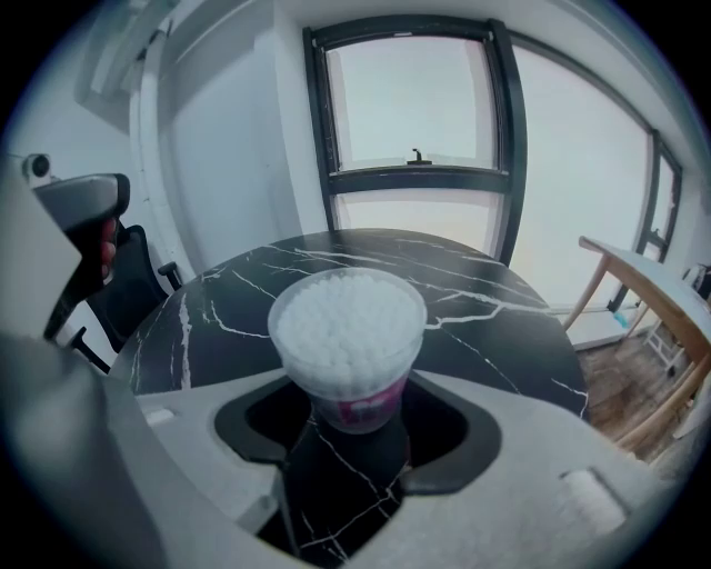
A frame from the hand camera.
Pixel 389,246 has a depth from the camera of 385 mm.
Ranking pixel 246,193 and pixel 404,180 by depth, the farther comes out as pixel 404,180.
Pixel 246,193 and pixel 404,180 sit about 689 mm from each other.
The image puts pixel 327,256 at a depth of 373 mm.
